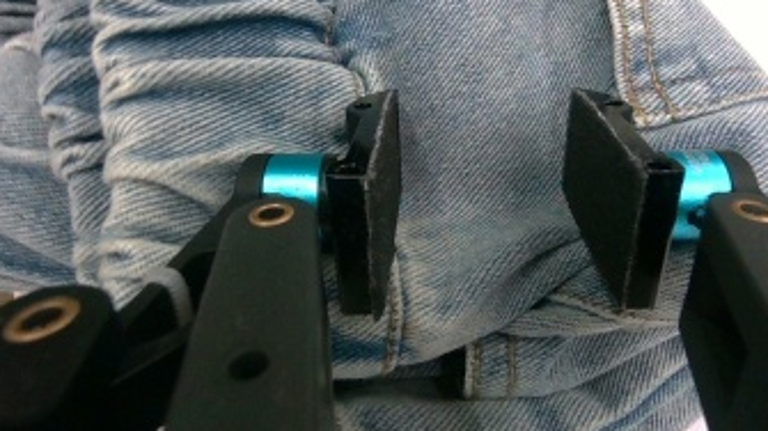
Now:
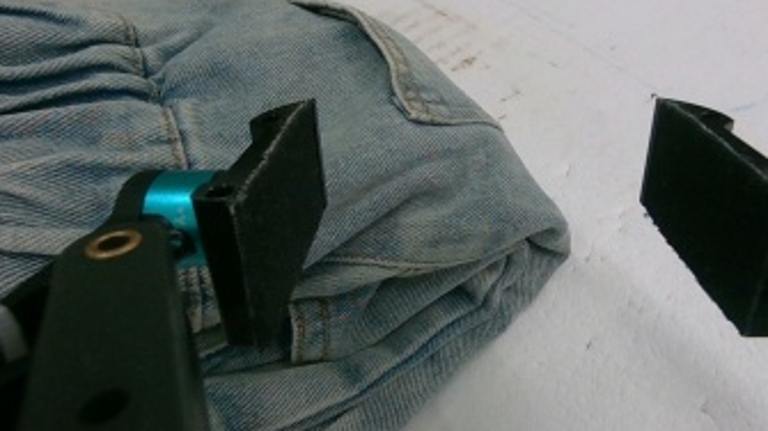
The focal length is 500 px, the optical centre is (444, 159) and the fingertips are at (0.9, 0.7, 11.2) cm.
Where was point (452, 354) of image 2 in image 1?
[674, 416]
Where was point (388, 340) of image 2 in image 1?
[597, 385]
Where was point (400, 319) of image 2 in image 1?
[612, 361]
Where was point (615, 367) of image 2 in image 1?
out of view
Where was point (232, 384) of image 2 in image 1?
[398, 414]
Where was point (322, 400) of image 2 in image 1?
out of view
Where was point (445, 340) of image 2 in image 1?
[670, 397]
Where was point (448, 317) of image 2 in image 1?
[674, 364]
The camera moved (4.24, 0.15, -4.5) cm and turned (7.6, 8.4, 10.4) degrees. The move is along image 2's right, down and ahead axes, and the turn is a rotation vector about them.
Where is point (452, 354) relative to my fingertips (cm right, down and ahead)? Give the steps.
In image 1: (674, 416)
Lens distortion: small
With the camera's turn undone = (674, 416) rotated by (-7.6, -8.4, -10.4) degrees = (652, 445)
Shift in x = 652 - 452 = 200 px
Pixels from centre = 652 - 444 = 208 px
Depth = (focal length · move right - pixels from centre · move ahead) / shift = (500 · 4.24 - 208 · (-4.5)) / 200 = (2120 - (-936)) / 200 = 3056 / 200 = 15.3 cm
Right of the camera = (x - centre x) · depth / focal length = (452 - 444) · 15.3 / 500 = 0.2 cm
Down from the camera = (y - centre y) · depth / focal length = (354 - 159) · 15.3 / 500 = 6.0 cm
Offset = (right, down, depth) - fingertips = (0.2, 6.0, 15.3) - (0.9, 0.7, 11.2) = (-0.7, 5.3, 4.1) cm
Is that point where the fingertips would close? no
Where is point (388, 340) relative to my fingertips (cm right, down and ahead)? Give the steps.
In image 1: (597, 385)
Lens distortion: small
With the camera's turn undone = (597, 385) rotated by (-7.6, -8.4, -10.4) degrees = (572, 432)
Shift in x = 572 - 388 = 184 px
Pixels from centre = 572 - 444 = 128 px
Depth = (focal length · move right - pixels from centre · move ahead) / shift = (500 · 4.24 - 128 · (-4.5)) / 184 = (2120 - (-576)) / 184 = 2696 / 184 = 14.7 cm
Right of the camera = (x - centre x) · depth / focal length = (388 - 444) · 14.7 / 500 = -1.6 cm
Down from the camera = (y - centre y) · depth / focal length = (340 - 159) · 14.7 / 500 = 5.3 cm
Offset = (right, down, depth) - fingertips = (-1.6, 5.3, 14.7) - (0.9, 0.7, 11.2) = (-2.5, 4.6, 3.5) cm
Is that point where the fingertips would close? no
